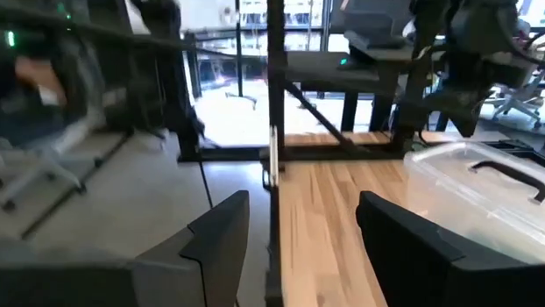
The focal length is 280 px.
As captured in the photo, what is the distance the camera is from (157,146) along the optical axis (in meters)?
2.598

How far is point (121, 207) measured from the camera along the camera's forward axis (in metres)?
1.837

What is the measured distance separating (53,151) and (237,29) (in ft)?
6.944

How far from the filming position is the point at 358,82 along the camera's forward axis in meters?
1.077

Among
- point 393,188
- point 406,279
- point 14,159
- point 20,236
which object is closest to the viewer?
point 406,279

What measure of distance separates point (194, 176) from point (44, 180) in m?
1.112

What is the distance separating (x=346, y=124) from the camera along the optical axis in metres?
1.541

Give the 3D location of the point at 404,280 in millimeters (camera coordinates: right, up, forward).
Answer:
(35, -34, 74)

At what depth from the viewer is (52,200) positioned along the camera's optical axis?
1896mm

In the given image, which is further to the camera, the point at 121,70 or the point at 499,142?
the point at 121,70

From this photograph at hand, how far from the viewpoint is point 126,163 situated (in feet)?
7.620

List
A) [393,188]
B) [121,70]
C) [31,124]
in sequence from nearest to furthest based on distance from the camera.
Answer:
[393,188], [31,124], [121,70]

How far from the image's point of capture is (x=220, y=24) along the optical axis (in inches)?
118.67

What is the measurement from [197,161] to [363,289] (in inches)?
21.57

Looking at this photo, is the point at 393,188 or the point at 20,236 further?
the point at 20,236

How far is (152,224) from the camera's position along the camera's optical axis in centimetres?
168.1

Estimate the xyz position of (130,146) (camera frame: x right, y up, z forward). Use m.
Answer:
(-1.290, 0.060, 2.595)

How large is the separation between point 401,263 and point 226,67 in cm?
354.4

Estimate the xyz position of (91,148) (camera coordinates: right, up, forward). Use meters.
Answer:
(-1.628, 0.044, 2.577)

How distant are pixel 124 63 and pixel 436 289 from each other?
2.862 metres

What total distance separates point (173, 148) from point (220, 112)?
0.826 m

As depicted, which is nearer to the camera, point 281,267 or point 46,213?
point 281,267

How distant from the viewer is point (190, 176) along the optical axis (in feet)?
6.947
